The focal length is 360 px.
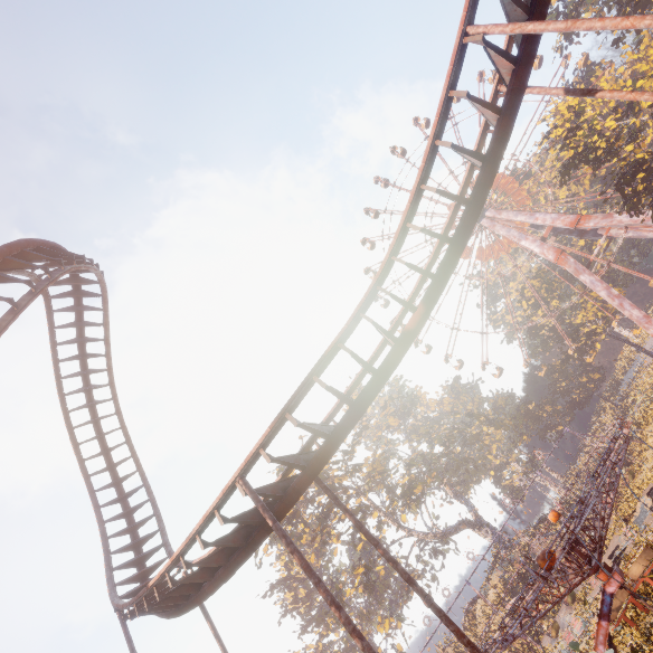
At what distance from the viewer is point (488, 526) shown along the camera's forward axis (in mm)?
30253

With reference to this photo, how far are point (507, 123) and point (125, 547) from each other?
20.5 m

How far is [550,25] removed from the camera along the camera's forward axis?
547 cm

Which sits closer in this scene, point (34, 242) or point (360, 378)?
point (360, 378)

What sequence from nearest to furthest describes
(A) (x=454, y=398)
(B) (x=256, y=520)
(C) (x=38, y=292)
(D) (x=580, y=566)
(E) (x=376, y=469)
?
(B) (x=256, y=520), (C) (x=38, y=292), (D) (x=580, y=566), (E) (x=376, y=469), (A) (x=454, y=398)

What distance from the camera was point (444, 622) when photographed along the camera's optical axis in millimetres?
6939

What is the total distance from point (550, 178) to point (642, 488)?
67536mm

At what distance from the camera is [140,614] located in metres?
10.6

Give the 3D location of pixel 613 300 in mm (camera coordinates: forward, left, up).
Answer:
(37371, -30972, 2857)

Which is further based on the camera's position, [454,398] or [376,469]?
[454,398]

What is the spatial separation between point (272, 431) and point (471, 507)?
161 ft

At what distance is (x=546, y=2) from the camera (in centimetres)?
641

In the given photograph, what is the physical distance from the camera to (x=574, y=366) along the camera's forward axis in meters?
60.3

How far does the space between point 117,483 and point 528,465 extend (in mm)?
69997

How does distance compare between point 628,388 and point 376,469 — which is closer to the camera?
point 376,469

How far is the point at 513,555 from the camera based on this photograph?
39.0 metres

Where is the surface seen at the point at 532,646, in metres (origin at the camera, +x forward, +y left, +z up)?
(29.17, -16.71, -25.74)

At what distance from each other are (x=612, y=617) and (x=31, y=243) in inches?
992

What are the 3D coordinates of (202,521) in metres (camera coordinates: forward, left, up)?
(8.40, 2.78, -4.42)

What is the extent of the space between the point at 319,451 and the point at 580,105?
37.0 meters

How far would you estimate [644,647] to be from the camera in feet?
38.0

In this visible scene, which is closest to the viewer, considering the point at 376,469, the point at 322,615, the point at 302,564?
the point at 302,564

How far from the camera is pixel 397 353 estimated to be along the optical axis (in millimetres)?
8256
